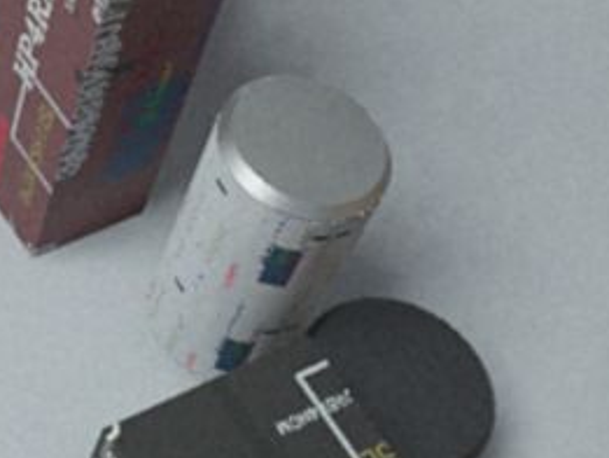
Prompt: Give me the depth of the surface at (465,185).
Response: About 0.744 m

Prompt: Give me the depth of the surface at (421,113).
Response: About 0.763 m

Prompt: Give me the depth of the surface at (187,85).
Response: About 0.609 m

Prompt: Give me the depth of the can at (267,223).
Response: About 0.551 m

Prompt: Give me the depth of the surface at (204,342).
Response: About 0.613 m

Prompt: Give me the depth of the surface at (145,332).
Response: About 0.641 m

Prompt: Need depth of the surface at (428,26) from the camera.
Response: About 0.800 m

